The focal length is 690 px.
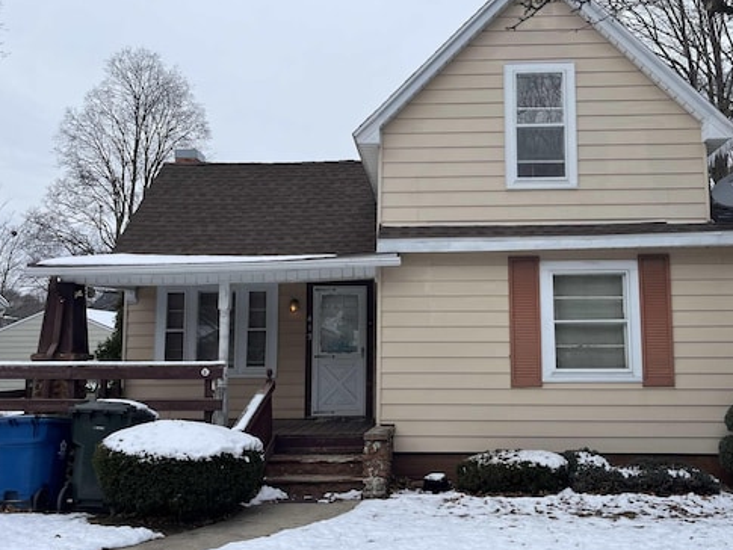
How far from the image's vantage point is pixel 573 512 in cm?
704

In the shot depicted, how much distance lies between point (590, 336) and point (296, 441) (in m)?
4.04

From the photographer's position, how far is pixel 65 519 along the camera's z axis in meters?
7.10

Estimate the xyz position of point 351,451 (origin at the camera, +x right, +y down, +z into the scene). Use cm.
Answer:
(-19, 224, 883)

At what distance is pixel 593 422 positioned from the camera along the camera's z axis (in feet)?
28.3

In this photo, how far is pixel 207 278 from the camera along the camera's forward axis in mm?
9645

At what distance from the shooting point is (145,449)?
680 centimetres

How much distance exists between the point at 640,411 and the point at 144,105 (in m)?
30.2

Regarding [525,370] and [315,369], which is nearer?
[525,370]

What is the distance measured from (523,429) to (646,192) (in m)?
3.53

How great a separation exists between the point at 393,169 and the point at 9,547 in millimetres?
6080

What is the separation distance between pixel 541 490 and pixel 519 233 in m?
3.17

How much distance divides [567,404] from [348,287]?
417 centimetres

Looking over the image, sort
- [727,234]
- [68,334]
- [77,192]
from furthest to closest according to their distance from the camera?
[77,192] → [68,334] → [727,234]

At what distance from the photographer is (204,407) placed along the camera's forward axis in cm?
824

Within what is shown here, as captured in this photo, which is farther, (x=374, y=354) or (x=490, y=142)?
(x=374, y=354)

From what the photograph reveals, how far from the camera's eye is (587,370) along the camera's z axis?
343 inches

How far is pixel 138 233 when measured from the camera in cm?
1157

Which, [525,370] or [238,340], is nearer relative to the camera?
[525,370]

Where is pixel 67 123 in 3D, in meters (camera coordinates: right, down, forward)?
(-13.79, -7.02, 33.10)

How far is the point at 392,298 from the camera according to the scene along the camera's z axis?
29.9ft

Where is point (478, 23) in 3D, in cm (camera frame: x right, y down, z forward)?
(151, -339, 931)

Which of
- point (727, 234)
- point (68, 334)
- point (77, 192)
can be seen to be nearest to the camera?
point (727, 234)
